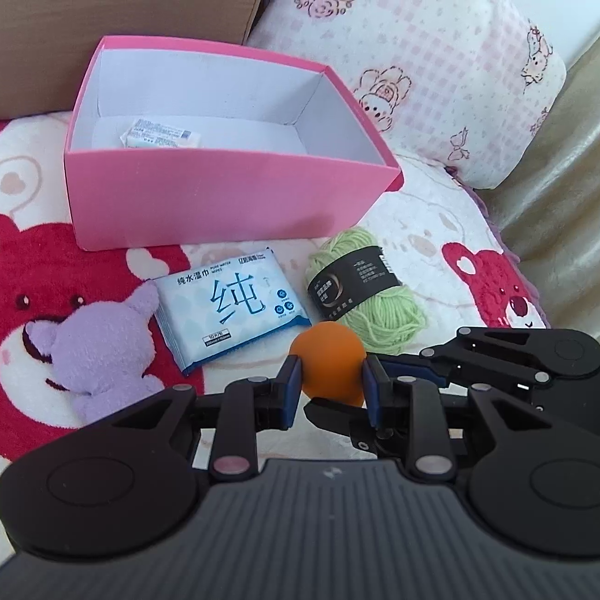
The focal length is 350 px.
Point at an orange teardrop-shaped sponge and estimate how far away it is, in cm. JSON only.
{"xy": [331, 353], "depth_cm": 15.7}
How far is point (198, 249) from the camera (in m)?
0.299
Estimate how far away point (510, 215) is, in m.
0.851
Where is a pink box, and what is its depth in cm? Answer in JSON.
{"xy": [290, 159], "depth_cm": 24.6}
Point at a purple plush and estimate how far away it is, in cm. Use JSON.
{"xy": [100, 351], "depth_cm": 18.0}
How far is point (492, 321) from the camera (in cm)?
43.1
